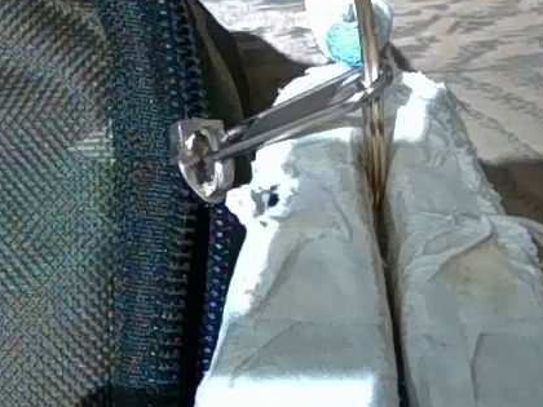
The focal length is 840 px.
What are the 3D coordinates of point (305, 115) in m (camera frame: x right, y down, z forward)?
(0.005, -0.012, 0.112)

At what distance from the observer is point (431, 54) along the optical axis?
0.972 ft

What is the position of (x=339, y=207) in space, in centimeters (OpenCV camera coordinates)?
(0.8, 0.0, 9.7)

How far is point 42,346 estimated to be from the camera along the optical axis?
0.405 feet

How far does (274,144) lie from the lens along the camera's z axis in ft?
0.358

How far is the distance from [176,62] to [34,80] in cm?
2.2

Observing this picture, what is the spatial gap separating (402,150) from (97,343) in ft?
0.170

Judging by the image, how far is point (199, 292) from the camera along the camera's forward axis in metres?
0.121

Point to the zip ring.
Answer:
[291, 122]

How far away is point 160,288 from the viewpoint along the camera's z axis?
0.388 ft

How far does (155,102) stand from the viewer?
119 millimetres

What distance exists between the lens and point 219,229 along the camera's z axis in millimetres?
122

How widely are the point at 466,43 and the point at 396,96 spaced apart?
19.2 cm

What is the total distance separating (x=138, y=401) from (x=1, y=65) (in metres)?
0.052

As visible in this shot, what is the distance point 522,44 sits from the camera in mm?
292
